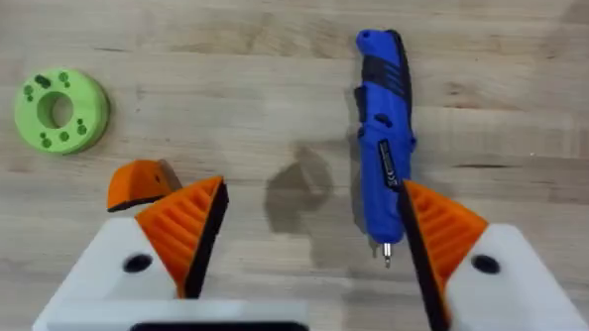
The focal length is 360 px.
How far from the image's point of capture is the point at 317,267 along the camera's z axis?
37.9 centimetres

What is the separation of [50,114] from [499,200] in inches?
18.86

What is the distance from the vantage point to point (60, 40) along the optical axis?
0.395 metres

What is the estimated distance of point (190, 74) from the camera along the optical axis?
386mm

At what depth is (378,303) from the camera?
0.375 metres

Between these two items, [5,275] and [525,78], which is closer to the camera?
[525,78]

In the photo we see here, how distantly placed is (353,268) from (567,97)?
281 millimetres

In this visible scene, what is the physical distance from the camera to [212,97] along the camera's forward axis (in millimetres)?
385

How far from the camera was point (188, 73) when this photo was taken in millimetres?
386

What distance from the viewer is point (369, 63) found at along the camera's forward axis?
1.125 feet

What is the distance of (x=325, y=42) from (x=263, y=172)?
0.152 meters

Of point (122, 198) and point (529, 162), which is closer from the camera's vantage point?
point (122, 198)

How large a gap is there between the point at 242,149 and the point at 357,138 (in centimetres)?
12.1

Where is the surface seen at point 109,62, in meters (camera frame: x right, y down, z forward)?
(-0.198, -0.110, 0.392)

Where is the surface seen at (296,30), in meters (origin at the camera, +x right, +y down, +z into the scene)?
(0.003, -0.143, 0.379)

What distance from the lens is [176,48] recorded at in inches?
15.25

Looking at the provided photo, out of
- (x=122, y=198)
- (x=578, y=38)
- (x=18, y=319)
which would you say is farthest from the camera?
(x=18, y=319)

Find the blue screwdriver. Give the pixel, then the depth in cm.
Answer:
[382,135], 33.2 cm
